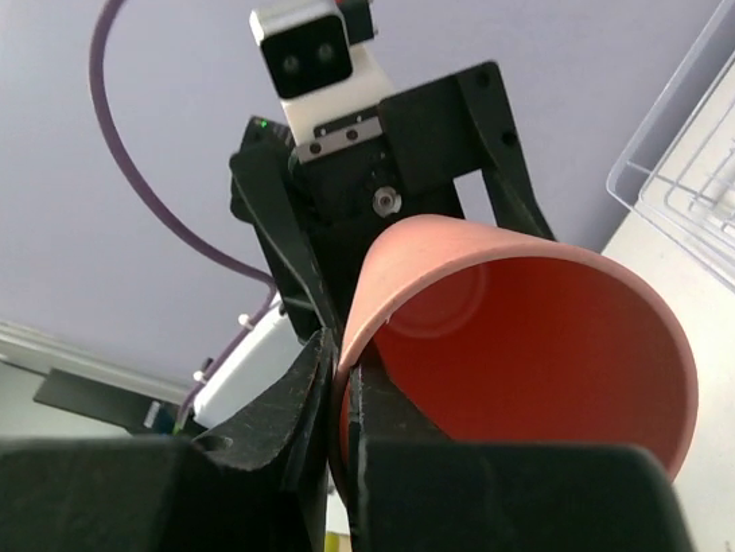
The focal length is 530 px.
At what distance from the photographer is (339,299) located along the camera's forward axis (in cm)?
27.0

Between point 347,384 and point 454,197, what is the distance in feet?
0.66

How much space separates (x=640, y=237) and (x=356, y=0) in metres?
0.57

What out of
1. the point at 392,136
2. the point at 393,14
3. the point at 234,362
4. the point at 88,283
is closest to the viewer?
the point at 392,136

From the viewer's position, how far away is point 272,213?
244mm

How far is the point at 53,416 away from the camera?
9.193ft

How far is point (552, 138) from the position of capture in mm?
700

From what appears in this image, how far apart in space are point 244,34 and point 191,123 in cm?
13.4

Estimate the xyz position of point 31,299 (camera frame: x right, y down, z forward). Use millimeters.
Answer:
(-530, 37, 822)

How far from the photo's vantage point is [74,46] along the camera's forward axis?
642 mm

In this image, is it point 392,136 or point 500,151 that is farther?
point 392,136

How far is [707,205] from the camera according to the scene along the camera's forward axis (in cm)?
58.2

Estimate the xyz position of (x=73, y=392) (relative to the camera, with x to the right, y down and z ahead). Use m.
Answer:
(-0.532, 0.210, 0.945)

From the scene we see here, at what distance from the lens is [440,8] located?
0.62 meters

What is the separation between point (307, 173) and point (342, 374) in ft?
0.60

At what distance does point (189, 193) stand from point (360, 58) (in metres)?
0.53

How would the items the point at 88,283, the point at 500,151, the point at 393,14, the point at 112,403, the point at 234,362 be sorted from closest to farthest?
the point at 500,151 < the point at 234,362 < the point at 393,14 < the point at 88,283 < the point at 112,403

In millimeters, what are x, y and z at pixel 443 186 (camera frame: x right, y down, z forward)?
(39, -46, 274)

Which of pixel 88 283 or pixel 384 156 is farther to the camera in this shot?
pixel 88 283

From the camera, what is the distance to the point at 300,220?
9.84 inches

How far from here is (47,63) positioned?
652 mm

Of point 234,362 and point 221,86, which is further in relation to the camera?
point 221,86
